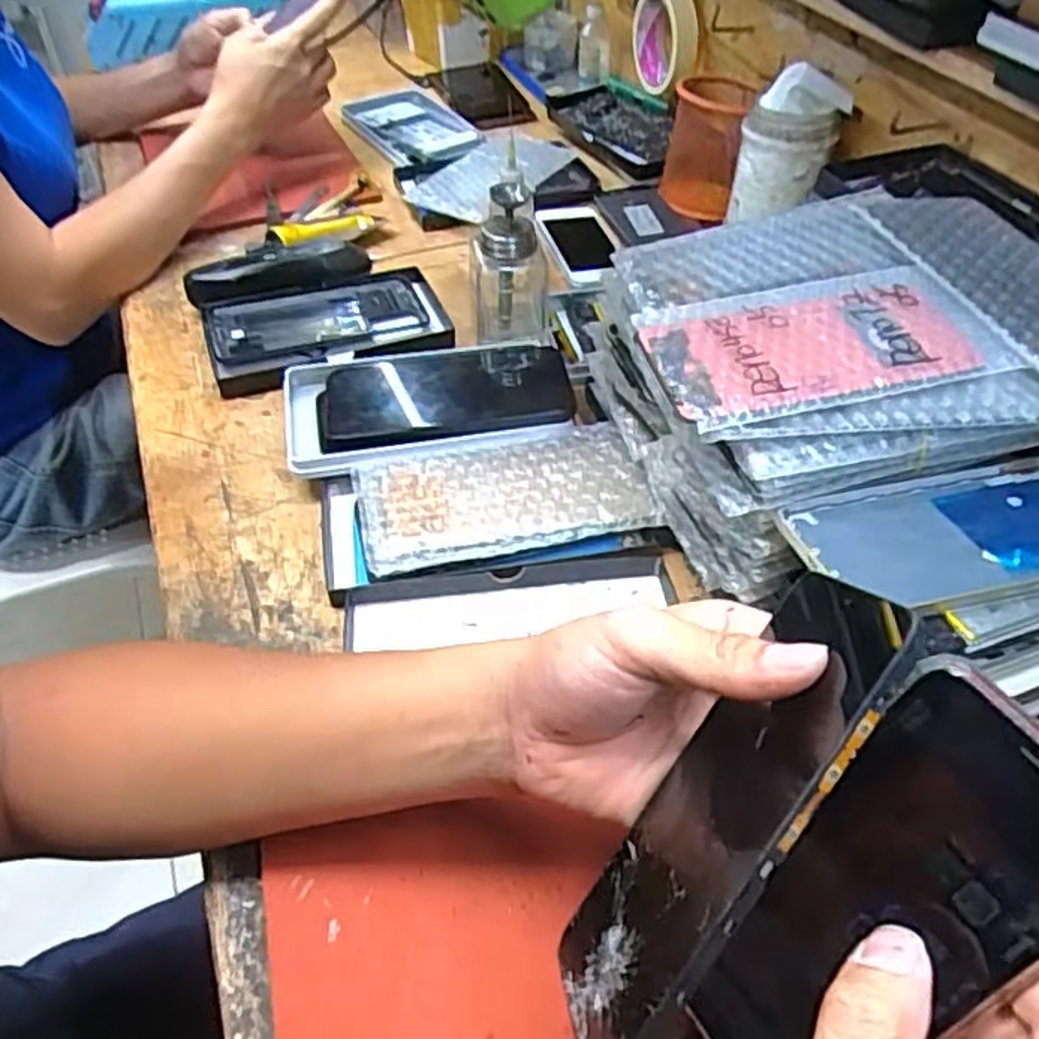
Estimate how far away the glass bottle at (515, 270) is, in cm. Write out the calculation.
Edge pixels: (506, 178), (511, 342)
Actual span: about 12.0 cm
Apparent span = sqrt((511 - 506)^2 + (342 - 178)^2) = 164 px
Focal length: about 840 px
Depth = focal length * actual span / apparent span = 840 * 12.0 / 164 = 61.5 cm
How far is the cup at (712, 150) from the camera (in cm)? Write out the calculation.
Edge pixels: (719, 76), (684, 218)
Actual span: about 13.7 cm
Apparent span = sqrt((719 - 684)^2 + (218 - 76)^2) = 146 px
Depth = focal length * actual span / apparent span = 840 * 13.7 / 146 = 78.8 cm
